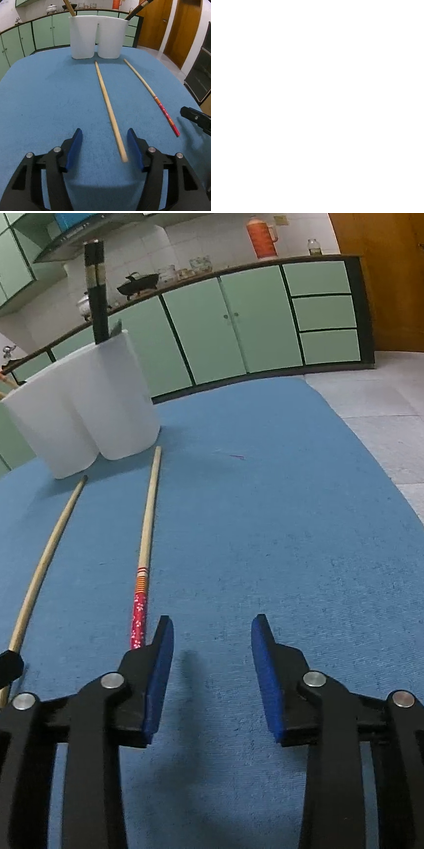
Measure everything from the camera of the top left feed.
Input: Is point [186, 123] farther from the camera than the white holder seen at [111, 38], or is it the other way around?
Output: white holder seen at [111, 38]
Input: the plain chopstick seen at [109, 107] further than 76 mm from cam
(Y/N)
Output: Y
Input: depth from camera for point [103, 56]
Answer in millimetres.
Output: 257
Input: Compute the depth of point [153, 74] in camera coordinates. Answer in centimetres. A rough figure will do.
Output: 24
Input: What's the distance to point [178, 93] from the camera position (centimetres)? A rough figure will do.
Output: 20
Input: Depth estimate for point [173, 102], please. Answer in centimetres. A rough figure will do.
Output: 18
